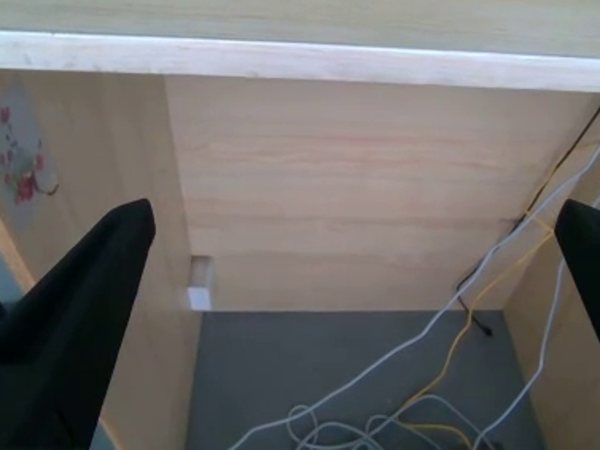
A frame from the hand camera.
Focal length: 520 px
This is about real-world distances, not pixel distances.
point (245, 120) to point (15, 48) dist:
0.609 metres.
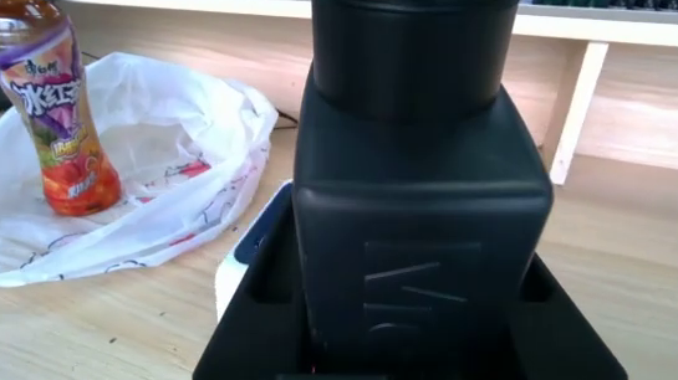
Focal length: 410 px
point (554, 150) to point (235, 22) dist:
0.490 metres.
